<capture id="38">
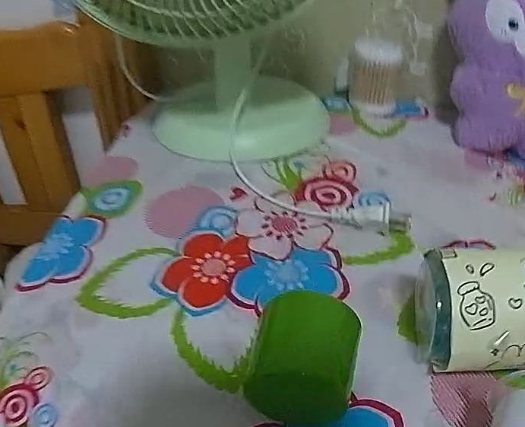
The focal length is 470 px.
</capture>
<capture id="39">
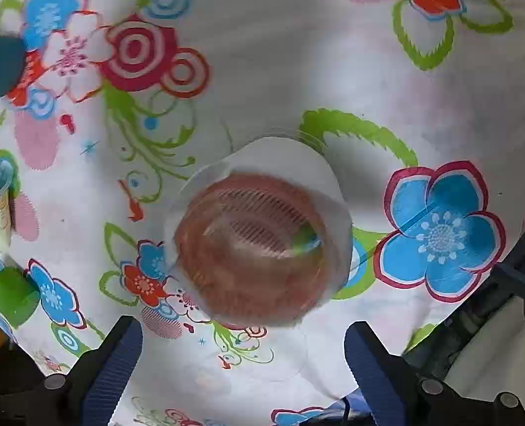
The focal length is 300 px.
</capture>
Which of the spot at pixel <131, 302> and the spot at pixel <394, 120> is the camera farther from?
spot at pixel <131, 302>

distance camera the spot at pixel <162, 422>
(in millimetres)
307

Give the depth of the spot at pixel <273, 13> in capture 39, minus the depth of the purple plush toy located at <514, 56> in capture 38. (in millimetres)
-256

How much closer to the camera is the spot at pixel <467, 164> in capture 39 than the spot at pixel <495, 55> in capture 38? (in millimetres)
258

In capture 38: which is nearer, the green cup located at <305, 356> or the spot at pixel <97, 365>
green cup located at <305, 356>

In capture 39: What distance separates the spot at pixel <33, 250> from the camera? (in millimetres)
237

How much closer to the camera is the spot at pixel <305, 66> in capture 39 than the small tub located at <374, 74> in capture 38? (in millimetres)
334

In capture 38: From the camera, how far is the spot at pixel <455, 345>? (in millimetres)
206

